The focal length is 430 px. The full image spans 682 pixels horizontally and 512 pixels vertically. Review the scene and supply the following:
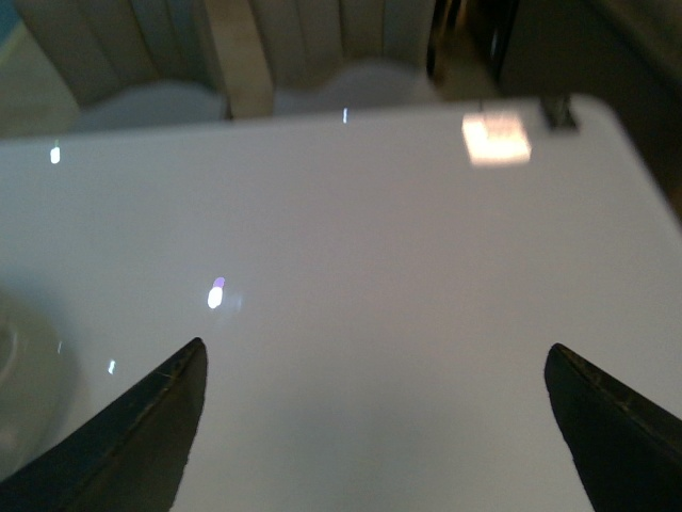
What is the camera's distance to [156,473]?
77mm

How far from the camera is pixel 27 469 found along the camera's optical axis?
0.203 feet

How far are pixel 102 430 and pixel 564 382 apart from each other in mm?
91

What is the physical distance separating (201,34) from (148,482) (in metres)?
1.145

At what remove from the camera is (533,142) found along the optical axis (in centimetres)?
63.9

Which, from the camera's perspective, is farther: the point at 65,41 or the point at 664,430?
the point at 65,41

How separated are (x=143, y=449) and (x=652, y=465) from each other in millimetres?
86

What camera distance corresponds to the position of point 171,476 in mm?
83

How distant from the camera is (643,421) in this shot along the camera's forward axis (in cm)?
7.2

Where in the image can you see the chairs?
(140, 44)

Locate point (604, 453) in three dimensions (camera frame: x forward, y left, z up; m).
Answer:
(0.080, -0.050, -0.037)

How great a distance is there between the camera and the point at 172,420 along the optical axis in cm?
8.1

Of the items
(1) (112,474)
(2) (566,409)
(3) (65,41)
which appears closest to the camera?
(1) (112,474)

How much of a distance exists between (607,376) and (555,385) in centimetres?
1.3

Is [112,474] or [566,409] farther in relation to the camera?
[566,409]

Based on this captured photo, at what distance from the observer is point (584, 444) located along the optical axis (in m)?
0.086

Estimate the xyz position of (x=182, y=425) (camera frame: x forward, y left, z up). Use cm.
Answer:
(8.6, 3.2, -3.4)

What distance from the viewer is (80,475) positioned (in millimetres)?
61
